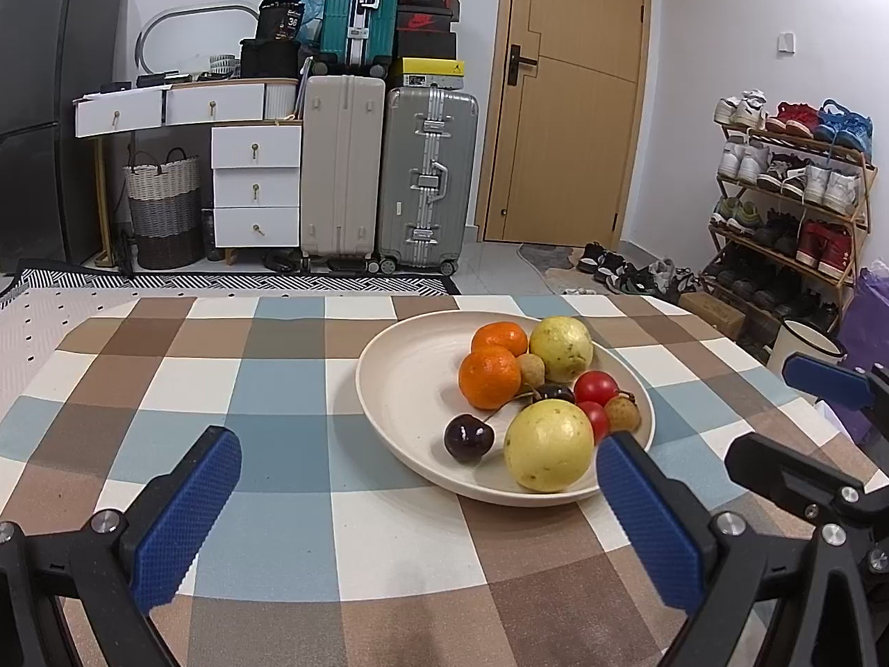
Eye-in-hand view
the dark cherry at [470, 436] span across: 3.2 centimetres
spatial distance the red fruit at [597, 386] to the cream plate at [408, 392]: 15.3 centimetres
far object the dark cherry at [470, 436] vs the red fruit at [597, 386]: the red fruit
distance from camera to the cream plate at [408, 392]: 33.9 centimetres
